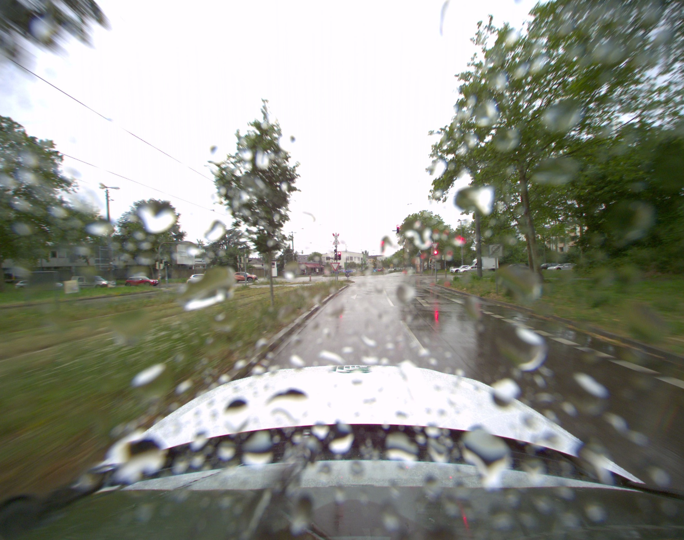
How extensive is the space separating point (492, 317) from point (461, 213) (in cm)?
2057

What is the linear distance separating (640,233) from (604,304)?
1382cm

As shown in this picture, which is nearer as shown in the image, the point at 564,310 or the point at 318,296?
the point at 564,310

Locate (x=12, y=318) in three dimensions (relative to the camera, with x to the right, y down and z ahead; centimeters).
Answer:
(-1089, 161, 833)

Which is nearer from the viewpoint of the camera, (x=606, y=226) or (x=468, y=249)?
(x=606, y=226)

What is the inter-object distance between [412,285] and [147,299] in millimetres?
18900

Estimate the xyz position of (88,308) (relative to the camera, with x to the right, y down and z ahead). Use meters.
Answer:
(-10.98, 1.67, 10.87)

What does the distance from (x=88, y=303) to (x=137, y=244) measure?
153 ft

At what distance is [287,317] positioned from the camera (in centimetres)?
738

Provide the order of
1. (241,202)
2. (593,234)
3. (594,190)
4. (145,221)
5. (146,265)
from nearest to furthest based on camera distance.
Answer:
(241,202) < (594,190) < (593,234) < (145,221) < (146,265)

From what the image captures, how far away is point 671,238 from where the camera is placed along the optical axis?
44.2ft

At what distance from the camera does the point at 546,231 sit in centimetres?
4998

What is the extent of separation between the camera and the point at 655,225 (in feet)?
49.4

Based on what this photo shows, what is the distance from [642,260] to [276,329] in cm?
2085

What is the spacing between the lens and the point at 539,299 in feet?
32.2

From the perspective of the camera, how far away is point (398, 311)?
932 cm

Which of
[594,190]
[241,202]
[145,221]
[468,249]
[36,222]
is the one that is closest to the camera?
[241,202]

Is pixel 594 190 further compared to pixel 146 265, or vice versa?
pixel 146 265

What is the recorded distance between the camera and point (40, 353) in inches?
197

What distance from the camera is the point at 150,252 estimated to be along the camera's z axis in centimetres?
5024

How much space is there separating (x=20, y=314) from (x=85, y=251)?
186 ft

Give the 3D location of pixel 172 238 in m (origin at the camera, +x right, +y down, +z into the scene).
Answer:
(-39.73, -6.70, 58.50)

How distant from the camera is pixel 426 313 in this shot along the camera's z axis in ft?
28.3
